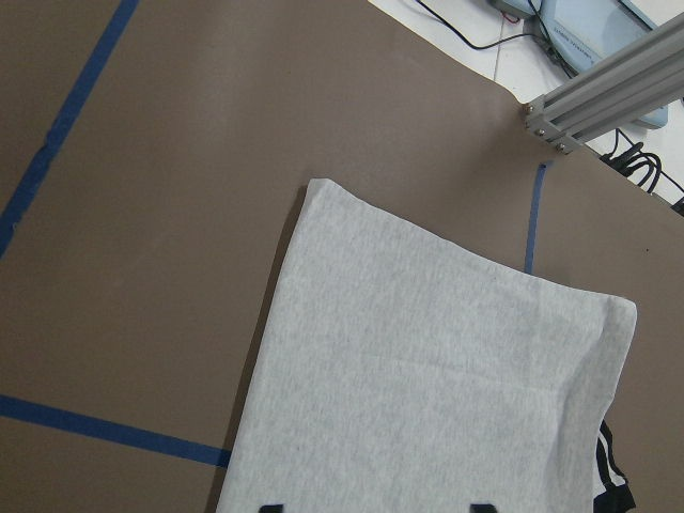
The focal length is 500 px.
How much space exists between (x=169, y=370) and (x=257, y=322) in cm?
6.4

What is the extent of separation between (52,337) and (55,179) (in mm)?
95

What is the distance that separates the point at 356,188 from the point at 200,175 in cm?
12.5

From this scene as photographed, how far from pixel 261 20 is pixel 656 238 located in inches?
20.24

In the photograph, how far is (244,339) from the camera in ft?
1.09

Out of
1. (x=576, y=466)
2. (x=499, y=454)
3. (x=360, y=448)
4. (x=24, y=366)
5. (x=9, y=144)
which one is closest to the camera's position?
(x=24, y=366)

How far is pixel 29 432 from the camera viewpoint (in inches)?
10.42

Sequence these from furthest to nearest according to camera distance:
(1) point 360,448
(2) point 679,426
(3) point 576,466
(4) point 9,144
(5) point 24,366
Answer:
(2) point 679,426
(3) point 576,466
(1) point 360,448
(4) point 9,144
(5) point 24,366

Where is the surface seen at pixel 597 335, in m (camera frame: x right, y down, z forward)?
(0.257, 0.076, 0.500)

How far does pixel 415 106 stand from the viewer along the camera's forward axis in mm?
455

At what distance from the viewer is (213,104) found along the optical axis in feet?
1.18

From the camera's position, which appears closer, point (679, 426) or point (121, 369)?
point (121, 369)

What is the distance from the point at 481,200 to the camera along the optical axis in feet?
1.54

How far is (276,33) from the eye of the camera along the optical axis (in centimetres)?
40.0

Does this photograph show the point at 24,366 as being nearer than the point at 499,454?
Yes

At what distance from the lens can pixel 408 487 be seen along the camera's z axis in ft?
1.20

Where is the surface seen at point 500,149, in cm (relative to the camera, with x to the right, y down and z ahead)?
(15.8, -11.0, 49.7)

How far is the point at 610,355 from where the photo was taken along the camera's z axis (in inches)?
19.74

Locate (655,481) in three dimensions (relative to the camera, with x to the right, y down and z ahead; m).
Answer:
(0.313, 0.222, 0.494)

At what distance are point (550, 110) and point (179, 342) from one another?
410mm

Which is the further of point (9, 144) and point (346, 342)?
point (346, 342)

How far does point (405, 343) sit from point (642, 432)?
11.74 inches

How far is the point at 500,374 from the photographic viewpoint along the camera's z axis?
43.0 cm
